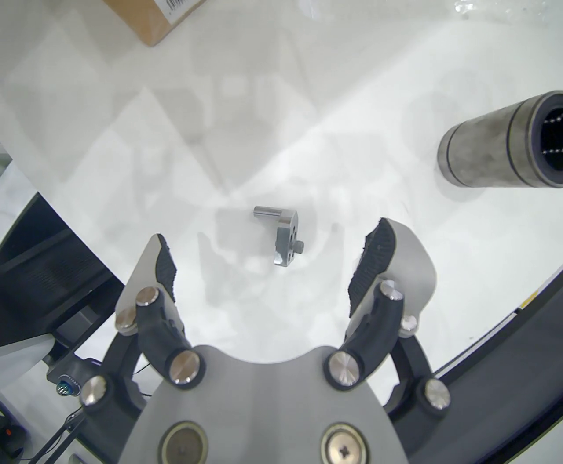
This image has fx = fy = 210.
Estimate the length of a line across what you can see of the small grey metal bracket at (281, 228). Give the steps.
Physical span ≈ 4.4 cm
Edge pixels: (272, 207), (293, 257)
Span in the image = √((293 - 272)² + (257 - 207)²) = 54 px
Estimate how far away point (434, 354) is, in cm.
18.5
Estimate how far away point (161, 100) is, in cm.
16.6
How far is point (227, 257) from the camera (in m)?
0.186
